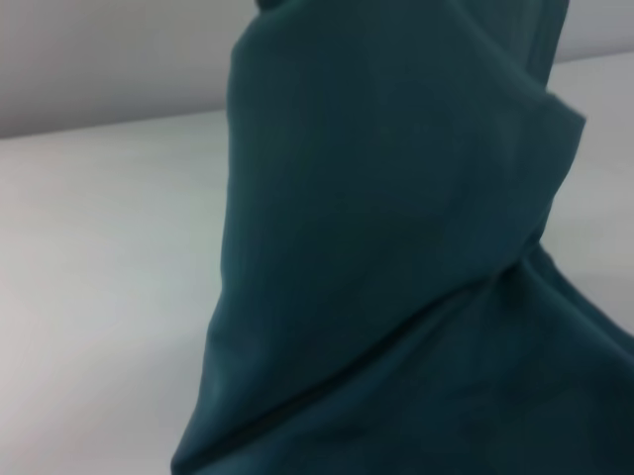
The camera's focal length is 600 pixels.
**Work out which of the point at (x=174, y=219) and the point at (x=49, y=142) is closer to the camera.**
The point at (x=174, y=219)

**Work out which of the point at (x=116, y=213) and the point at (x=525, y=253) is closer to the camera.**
The point at (x=525, y=253)

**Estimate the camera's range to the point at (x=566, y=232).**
0.411 metres

